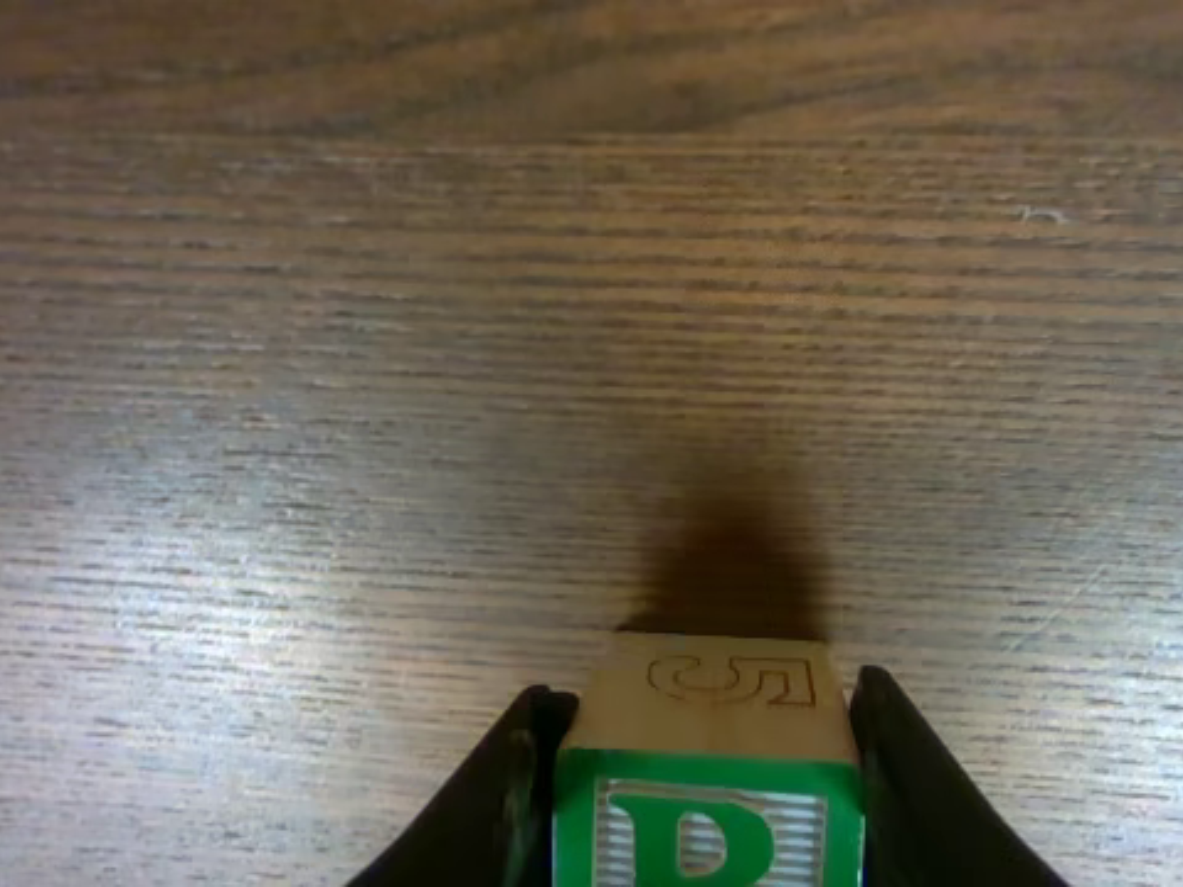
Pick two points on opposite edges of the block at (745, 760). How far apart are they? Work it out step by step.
Actual span ~ 2.9 cm
Opposite edges: (558, 760), (856, 760)
Span in the image = 856 - 558 = 298 px
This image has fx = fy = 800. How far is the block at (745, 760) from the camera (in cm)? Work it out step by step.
Depth = focal length * actual span / span in the image = 800 * 2.9 / 298 = 7.8 cm
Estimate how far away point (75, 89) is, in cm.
9.3
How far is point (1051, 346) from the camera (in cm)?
9.1
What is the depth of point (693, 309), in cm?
9.4
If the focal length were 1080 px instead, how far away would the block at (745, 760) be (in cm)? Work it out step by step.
Depth = focal length * actual span / span in the image = 1080 * 2.9 / 298 = 10.5 cm
